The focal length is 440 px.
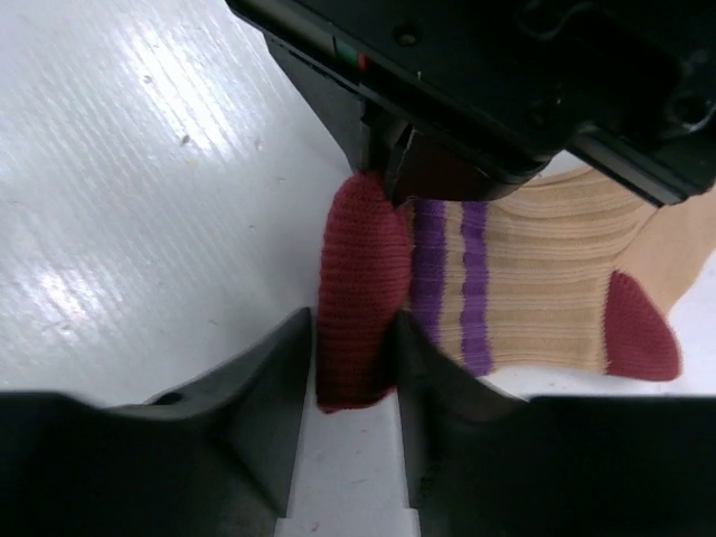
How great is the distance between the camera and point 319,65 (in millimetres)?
74

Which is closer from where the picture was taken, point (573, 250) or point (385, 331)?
point (385, 331)

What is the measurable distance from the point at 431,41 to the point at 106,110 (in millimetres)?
125

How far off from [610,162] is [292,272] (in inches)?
4.42

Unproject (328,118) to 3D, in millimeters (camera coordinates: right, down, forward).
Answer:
(-9, -36, 105)

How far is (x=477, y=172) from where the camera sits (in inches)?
3.44

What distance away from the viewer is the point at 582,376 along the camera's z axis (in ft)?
0.631

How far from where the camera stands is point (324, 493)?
155 millimetres

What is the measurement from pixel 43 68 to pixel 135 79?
1.02 inches

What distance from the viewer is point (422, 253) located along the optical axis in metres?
0.159

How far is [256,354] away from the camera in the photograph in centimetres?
10.3

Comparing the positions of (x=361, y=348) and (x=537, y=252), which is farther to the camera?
(x=537, y=252)

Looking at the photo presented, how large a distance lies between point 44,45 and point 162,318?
0.092 meters

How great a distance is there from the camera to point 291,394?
10.5 cm

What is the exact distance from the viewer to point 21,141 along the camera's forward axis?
0.433ft

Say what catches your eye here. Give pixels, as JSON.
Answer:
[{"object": "folded red cuff band", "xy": [358, 269]}]

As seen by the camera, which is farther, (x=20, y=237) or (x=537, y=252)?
(x=537, y=252)

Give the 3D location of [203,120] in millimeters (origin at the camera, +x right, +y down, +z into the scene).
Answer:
(-56, -50, 148)
